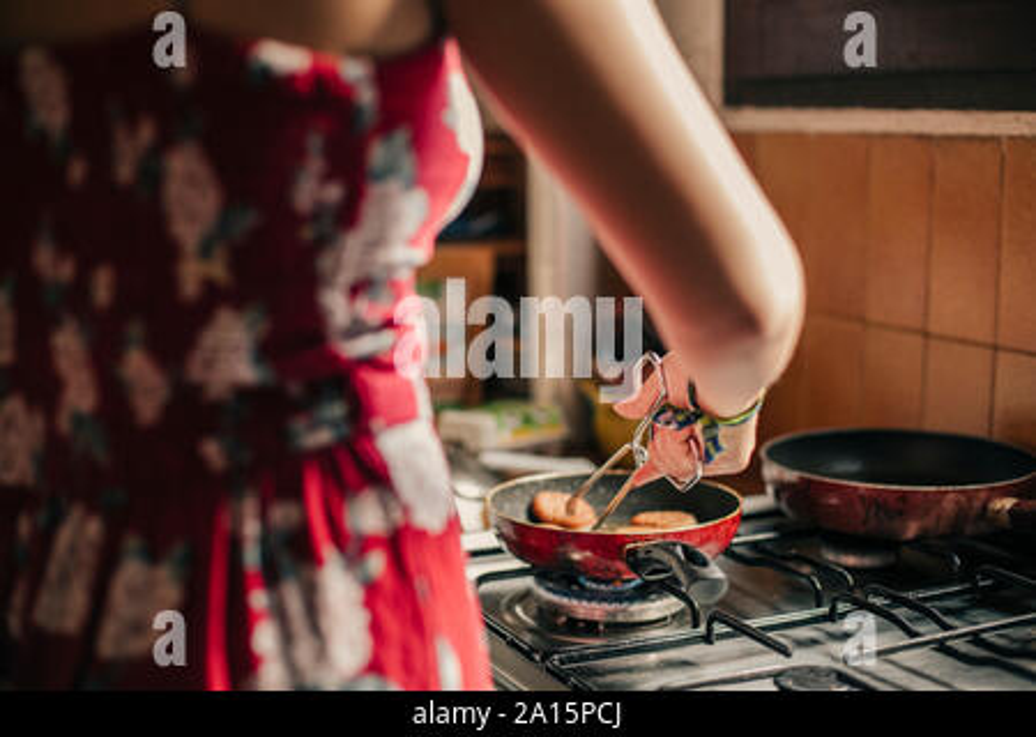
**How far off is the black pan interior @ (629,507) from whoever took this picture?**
188.2 centimetres.

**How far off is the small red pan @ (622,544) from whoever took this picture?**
162.9 centimetres.

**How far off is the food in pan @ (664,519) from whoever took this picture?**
176.6 centimetres.

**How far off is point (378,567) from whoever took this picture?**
117.5 centimetres.

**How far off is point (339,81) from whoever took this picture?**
113.4 centimetres.

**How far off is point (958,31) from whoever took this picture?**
188.5 centimetres.

